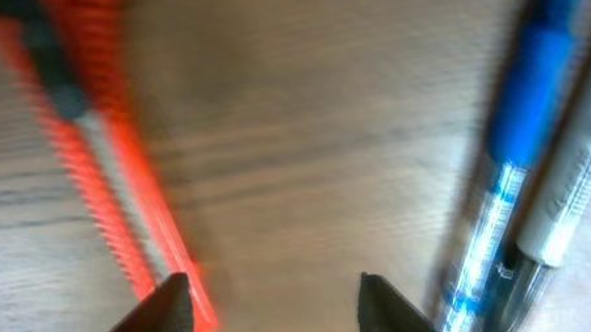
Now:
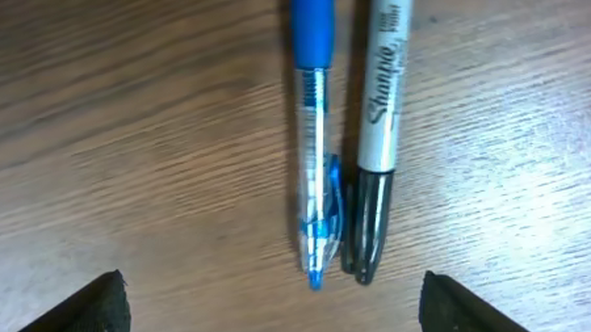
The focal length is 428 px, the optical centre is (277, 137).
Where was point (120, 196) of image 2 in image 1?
[274, 253]
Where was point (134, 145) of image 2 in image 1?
[303, 208]
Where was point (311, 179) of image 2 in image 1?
[470, 256]
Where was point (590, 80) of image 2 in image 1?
out of view
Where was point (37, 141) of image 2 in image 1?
[205, 195]
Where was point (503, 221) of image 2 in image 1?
out of view
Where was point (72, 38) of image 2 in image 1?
[270, 105]
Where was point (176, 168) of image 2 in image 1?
[338, 233]
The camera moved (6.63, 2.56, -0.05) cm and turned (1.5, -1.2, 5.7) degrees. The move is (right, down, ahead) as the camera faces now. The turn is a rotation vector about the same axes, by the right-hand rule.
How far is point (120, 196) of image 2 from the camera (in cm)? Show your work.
Match in image 1: (274, 253)
Lens distortion: small
Without the rotation = (274, 253) rotated by (-1.5, 1.2, -5.7) degrees = (295, 264)
Parallax in x = 295 − 120 = 175 px
Pixels from centre = 295 − 277 = 18 px
Depth = (focal length × move right − pixels from centre × move ahead) / parallax = (428 × 6.63 − 18 × (-0.05)) / 175 = (2837.64 − (-0.9)) / 175 = 2838.54 / 175 = 16.2 cm
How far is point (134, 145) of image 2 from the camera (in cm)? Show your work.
Match in image 1: (303, 208)
Lens distortion: small
Without the rotation = (303, 208) rotated by (-1.5, 1.2, -5.7) degrees = (320, 216)
Parallax in x = 320 − 134 = 186 px
Pixels from centre = 320 − 277 = 43 px
Depth = (focal length × move right − pixels from centre × move ahead) / parallax = (428 × 6.63 − 43 × (-0.05)) / 186 = (2837.64 − (-2.15)) / 186 = 2839.79 / 186 = 15.3 cm
